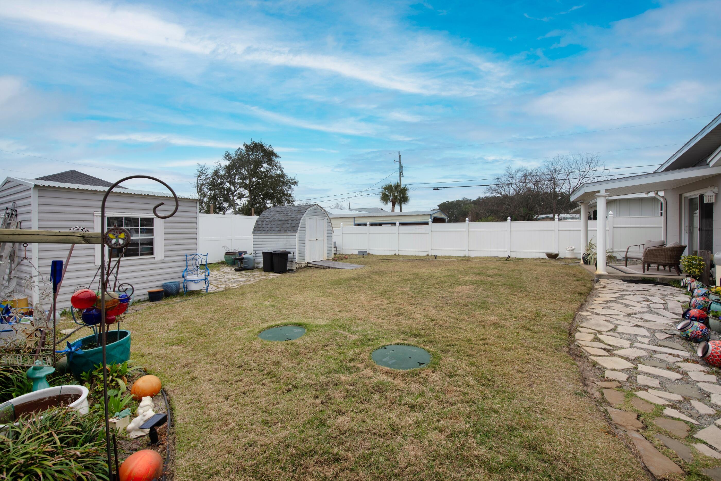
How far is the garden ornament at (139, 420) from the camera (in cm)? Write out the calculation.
Edges: (151, 397), (130, 437)
True size ≈ 31.1 cm
Size in the image = √((151 − 130)² + (437 − 397)²) = 45 px
Focal length ≈ 280 px
Depth = focal length × true size / size in the image = 280 × 31.1 / 45 = 193.5 cm
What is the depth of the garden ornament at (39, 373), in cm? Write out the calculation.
Edges: (38, 359), (38, 390)
True size ≈ 24.2 cm
Size in the image = 390 − 359 = 31 px
Depth = focal length × true size / size in the image = 280 × 24.2 / 31 = 218.6 cm
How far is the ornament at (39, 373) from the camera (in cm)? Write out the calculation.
Edges: (38, 359), (38, 390)
True size ≈ 24.3 cm
Size in the image = 390 − 359 = 31 px
Depth = focal length × true size / size in the image = 280 × 24.3 / 31 = 219.5 cm
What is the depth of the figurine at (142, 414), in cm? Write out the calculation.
Edges: (151, 398), (130, 437)
True size ≈ 30.9 cm
Size in the image = √((151 − 130)² + (437 − 398)²) = 44 px
Depth = focal length × true size / size in the image = 280 × 30.9 / 44 = 196.6 cm
